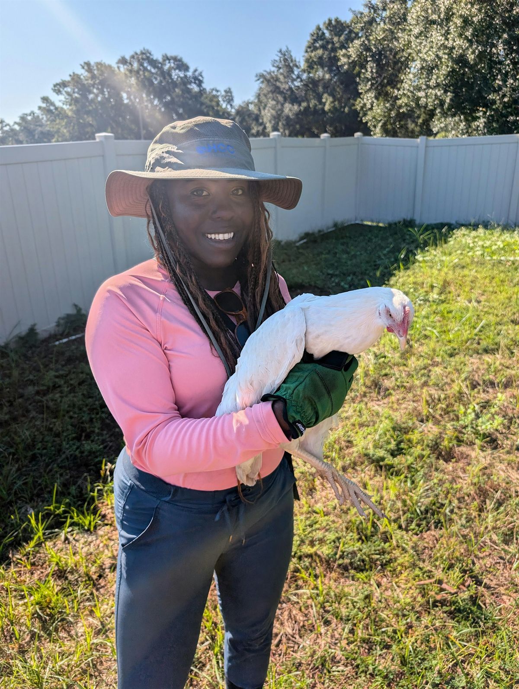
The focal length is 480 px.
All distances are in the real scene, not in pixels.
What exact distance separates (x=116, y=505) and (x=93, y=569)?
1389 millimetres

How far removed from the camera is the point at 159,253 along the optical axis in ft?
4.84

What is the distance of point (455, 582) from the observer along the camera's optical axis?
2391 millimetres

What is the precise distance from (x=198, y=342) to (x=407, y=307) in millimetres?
678

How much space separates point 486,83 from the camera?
39.5ft

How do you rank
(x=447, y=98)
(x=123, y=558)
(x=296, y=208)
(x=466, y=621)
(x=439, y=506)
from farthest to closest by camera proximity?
(x=447, y=98) > (x=296, y=208) > (x=439, y=506) > (x=466, y=621) > (x=123, y=558)

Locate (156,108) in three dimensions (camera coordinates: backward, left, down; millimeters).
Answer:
(-38688, 8253, -18910)

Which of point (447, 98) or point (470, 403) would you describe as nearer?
point (470, 403)

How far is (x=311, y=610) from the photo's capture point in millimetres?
2371

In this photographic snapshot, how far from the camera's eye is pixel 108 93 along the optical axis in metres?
37.8

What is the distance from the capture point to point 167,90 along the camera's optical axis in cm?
3856

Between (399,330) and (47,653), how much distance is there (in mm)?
2090

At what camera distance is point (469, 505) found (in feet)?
9.34

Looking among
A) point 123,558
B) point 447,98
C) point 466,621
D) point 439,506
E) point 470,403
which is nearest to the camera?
point 123,558

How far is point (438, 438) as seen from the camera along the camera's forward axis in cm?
335

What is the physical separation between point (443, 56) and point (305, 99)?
1423 cm

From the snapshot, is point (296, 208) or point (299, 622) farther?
point (296, 208)

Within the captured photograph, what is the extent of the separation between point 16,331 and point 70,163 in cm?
197

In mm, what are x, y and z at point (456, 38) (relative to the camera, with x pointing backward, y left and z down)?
(-11914, -4843, -7550)

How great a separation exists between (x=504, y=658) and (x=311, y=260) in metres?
6.89

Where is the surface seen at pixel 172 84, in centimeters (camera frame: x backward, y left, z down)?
(-3862, 693, -2074)

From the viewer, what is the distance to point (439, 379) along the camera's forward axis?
3959mm

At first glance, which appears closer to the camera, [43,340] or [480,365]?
[480,365]
